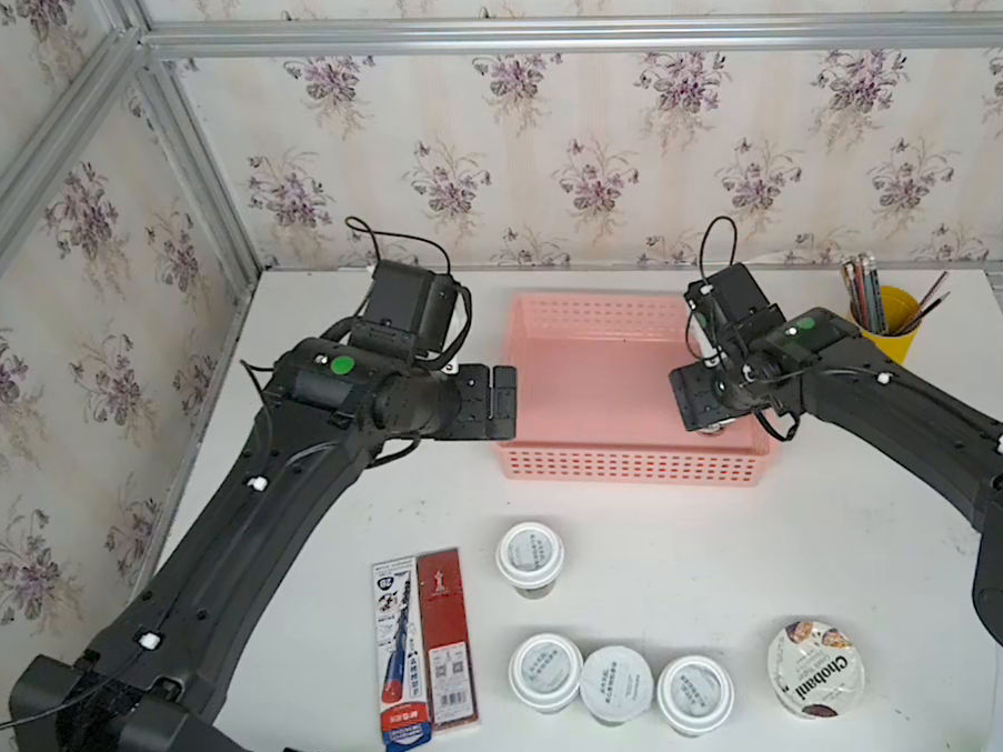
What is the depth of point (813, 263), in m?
1.268
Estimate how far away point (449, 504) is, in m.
0.977
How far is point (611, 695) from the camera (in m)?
0.776
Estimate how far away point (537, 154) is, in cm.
112.6
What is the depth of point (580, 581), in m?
0.925
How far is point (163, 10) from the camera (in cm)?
94.3
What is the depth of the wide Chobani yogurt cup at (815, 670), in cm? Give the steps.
True size ≈ 9.6 cm
Edges: (815, 619), (815, 721)
Size in the image = 721 - 619 = 102 px
Focal length ≈ 810 px
Distance = focal length * true size / size in the image = 810 * 9.6 / 102 = 76.2 cm
